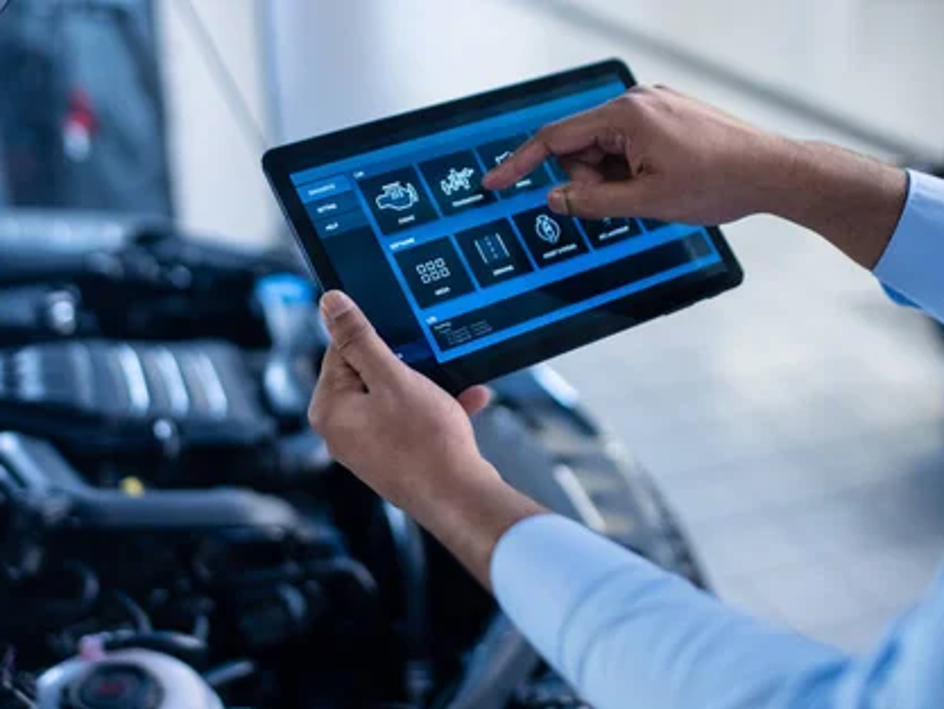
Query: Quick one: depth of the shirt cuff near (x=551, y=576)?
A. 1.1 m
B. 2.1 m
C. 0.6 m
Result: A
Query: The black plastic engine part near (x=123, y=508) is how far from the camera?
A. 1.6 m
B. 1.0 m
Result: A
